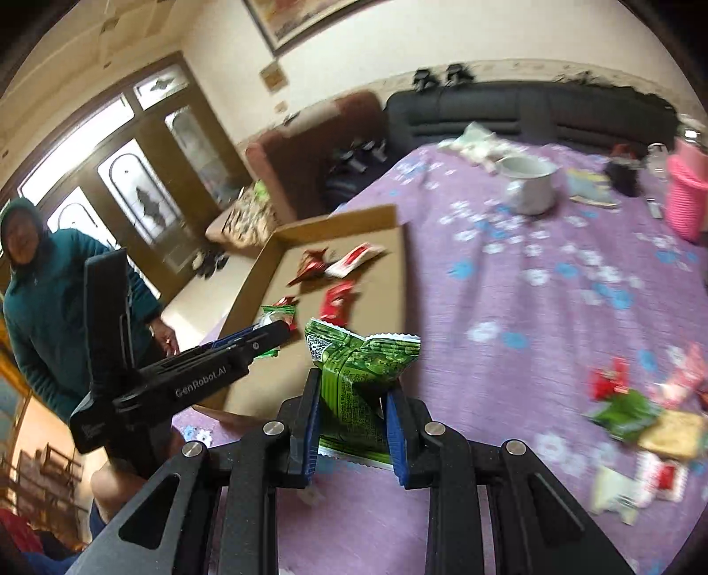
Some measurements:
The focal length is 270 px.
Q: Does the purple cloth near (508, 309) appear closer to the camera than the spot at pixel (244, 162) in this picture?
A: yes
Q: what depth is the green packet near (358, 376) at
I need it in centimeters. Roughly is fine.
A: The green packet near (358, 376) sits about 10 centimeters away.
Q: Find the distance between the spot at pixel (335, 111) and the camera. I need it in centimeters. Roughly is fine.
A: Estimated at 127 centimeters.
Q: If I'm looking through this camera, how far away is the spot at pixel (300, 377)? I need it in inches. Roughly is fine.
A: It's roughly 10 inches from the lens.
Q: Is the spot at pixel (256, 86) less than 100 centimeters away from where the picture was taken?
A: no
